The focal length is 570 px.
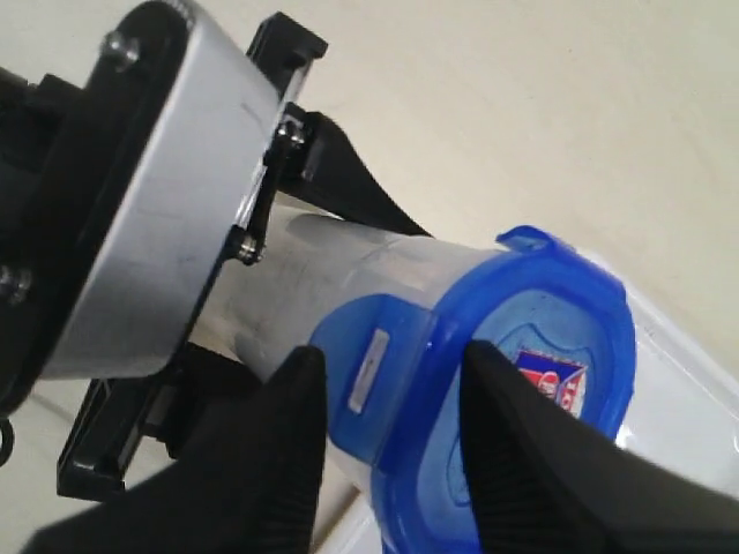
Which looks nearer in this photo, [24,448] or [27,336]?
[27,336]

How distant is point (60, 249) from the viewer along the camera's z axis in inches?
3.87

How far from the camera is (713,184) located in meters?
0.339

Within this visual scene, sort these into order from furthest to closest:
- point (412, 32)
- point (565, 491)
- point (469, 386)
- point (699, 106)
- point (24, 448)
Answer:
point (699, 106) > point (412, 32) > point (24, 448) > point (469, 386) > point (565, 491)

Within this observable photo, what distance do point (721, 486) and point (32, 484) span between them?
369 millimetres

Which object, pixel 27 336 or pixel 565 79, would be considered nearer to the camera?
pixel 27 336

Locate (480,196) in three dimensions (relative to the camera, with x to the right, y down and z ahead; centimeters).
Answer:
(6.1, -3.1, 30.8)

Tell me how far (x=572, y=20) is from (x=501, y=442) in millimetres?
305

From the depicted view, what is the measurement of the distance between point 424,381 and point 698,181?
0.304 metres

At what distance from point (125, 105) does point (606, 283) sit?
10.5 cm

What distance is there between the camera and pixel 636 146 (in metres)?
0.328

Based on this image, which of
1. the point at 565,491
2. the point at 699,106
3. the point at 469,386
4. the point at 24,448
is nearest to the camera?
the point at 565,491

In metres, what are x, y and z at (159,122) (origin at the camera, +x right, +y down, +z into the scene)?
(-0.036, -0.023, 0.099)

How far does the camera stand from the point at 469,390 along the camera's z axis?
3.67 inches

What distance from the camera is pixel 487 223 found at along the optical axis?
1.011ft

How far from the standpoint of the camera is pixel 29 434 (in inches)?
10.27

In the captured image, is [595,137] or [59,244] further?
[595,137]

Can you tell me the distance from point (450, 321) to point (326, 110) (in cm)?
20.8

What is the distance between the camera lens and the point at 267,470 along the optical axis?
0.231ft

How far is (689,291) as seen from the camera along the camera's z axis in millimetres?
334

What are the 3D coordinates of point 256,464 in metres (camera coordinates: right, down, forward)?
(-0.014, 0.026, 0.071)

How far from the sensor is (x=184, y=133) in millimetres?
104

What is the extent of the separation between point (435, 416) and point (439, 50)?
0.250 m
